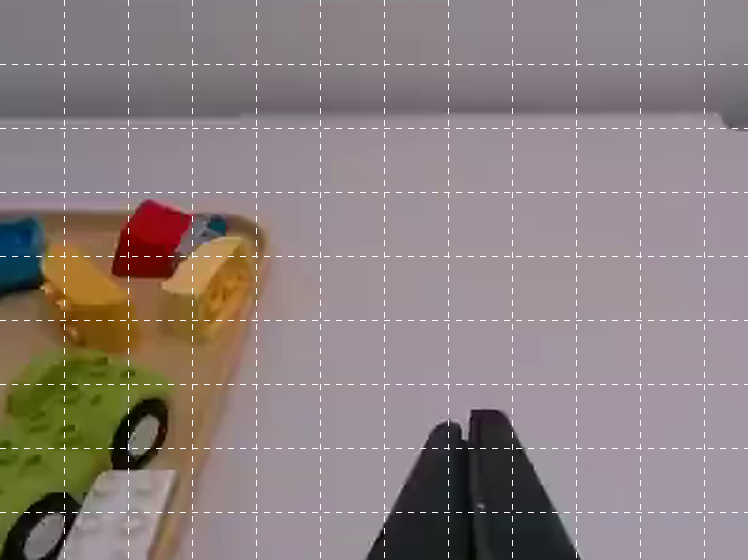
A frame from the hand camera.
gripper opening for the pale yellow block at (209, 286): 4 centimetres
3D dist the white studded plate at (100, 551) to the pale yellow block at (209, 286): 12 centimetres
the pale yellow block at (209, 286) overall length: 6 centimetres
